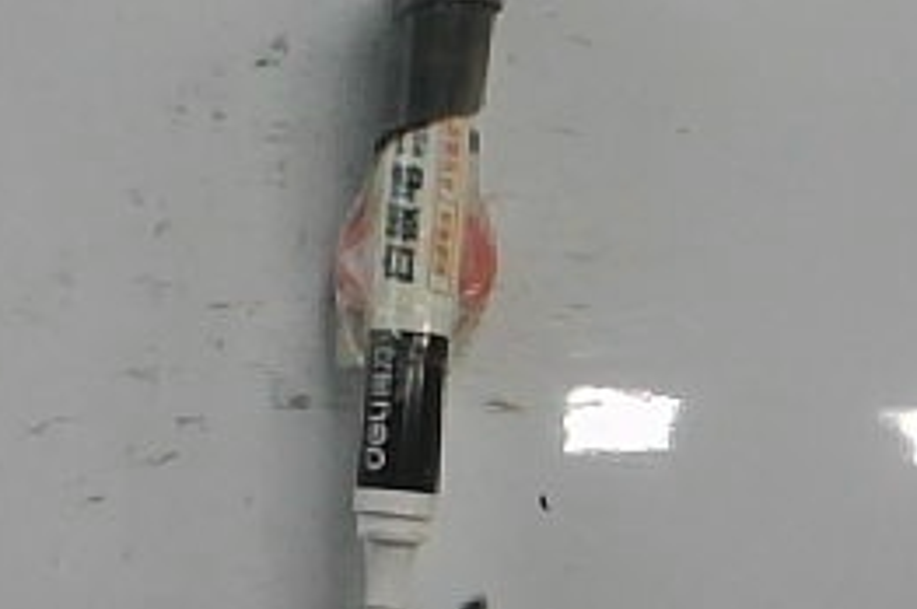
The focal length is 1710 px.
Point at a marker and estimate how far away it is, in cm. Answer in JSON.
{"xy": [418, 229], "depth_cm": 30.2}
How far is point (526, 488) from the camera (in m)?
0.326
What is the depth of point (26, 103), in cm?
33.1
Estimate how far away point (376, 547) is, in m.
0.310
